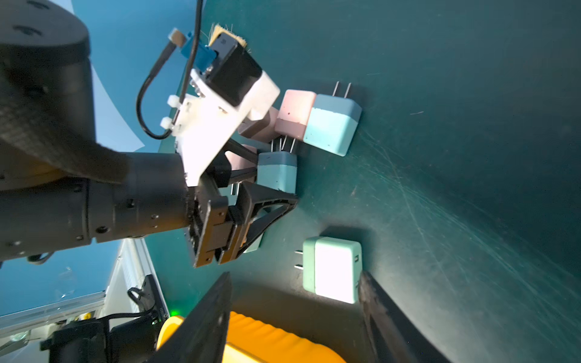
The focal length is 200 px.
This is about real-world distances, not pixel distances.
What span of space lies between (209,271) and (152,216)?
0.205 metres

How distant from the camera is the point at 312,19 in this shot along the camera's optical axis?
9.53 inches

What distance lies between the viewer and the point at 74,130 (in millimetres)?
92

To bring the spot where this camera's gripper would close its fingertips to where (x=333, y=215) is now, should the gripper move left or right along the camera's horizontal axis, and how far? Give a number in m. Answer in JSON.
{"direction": "right", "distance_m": 0.041}

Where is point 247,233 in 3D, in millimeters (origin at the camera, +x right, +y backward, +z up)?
(-35, -169, -47)

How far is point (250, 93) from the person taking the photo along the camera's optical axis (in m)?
0.136

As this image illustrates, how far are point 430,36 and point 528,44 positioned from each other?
5.8 centimetres

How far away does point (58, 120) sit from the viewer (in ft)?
0.284

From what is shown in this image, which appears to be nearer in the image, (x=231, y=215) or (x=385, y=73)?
(x=231, y=215)

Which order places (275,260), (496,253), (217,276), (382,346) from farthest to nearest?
(217,276) → (275,260) → (496,253) → (382,346)

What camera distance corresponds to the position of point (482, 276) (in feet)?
0.423

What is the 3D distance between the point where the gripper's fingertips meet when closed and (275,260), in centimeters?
14.3

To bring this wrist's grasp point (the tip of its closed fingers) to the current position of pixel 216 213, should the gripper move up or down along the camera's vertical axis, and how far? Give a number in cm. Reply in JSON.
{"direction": "up", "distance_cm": 2.6}

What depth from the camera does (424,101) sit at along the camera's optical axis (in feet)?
0.528

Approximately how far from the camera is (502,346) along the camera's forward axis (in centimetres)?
12.1

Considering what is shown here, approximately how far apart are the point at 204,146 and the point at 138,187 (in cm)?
4.4

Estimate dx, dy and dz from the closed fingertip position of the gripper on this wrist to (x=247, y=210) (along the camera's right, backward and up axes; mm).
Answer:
(-33, -57, 25)

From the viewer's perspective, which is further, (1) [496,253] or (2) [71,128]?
(1) [496,253]

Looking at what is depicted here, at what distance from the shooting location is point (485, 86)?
14.0cm

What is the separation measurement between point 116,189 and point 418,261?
0.672ft

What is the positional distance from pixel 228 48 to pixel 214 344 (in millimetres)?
142

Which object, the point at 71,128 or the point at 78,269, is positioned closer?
the point at 71,128

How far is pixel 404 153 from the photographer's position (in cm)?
16.5

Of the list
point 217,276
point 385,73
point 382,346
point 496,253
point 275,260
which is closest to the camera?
point 382,346

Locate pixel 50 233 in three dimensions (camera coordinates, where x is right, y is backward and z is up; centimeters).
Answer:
(-12.4, -10.5, -3.0)

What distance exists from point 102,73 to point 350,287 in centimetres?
54.8

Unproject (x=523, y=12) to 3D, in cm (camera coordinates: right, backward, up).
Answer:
(15.3, -13.3, 9.7)
